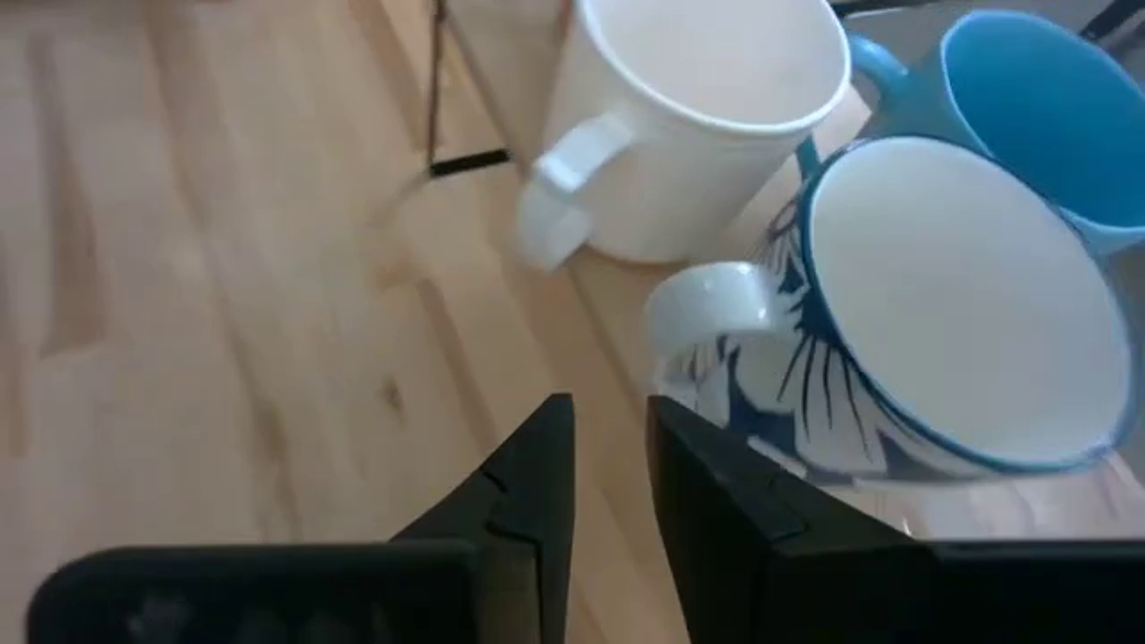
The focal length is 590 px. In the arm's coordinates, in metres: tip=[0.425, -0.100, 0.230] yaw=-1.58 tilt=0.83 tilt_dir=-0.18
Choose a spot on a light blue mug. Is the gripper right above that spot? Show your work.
Light blue mug: at (1015, 92)
Going straight down, the gripper lands at: (509, 538)
Error right in the image ≈ 0.153 m
Error up in the image ≈ 0.131 m
Image right, in the arm's axes = (cos(yaw), sin(yaw)) = (cos(-1.58), sin(-1.58)) = (-0.009, -1.000)
Image up, in the arm's axes = (-sin(yaw), cos(yaw)) = (1.000, -0.009)
Move = error right × image right + error up × image up = 0.153 × (-0.009, -1.000) + 0.131 × (1.000, -0.009) = (0.130, -0.154) m
New position = tip + move = (0.425, -0.100) + (0.130, -0.154) = (0.555, -0.254) m
Length of the move = √(0.130² + (-0.154)²) = 0.202 m
Lined up (within 0.02 m)? 0.202 ≥ 0.02, so no
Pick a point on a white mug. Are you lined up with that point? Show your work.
White mug: at (693, 124)
Going straight down, the gripper lands at: (509, 538)
Error right in the image ≈ 0.024 m
Error up in the image ≈ 0.086 m
Image right, in the arm's axes = (cos(yaw), sin(yaw)) = (cos(-1.58), sin(-1.58)) = (-0.009, -1.000)
Image up, in the arm's axes = (-sin(yaw), cos(yaw)) = (1.000, -0.009)
Move = error right × image right + error up × image up = 0.024 × (-0.009, -1.000) + 0.086 × (1.000, -0.009) = (0.086, -0.025) m
New position = tip + move = (0.425, -0.100) + (0.086, -0.025) = (0.511, -0.125) m
Length of the move = √(0.086² + (-0.025)²) = 0.090 m
Lined up (within 0.02 m)? 0.090 ≥ 0.02, so no
